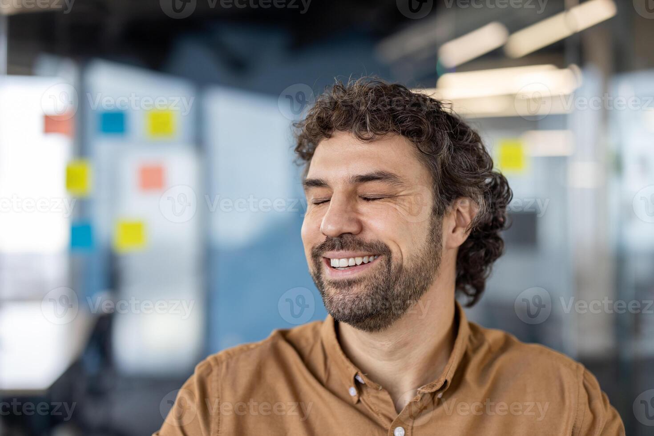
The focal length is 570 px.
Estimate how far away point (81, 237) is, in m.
2.934
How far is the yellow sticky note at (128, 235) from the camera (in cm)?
294.5
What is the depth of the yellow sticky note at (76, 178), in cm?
293.4
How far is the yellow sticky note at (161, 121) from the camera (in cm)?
294.1
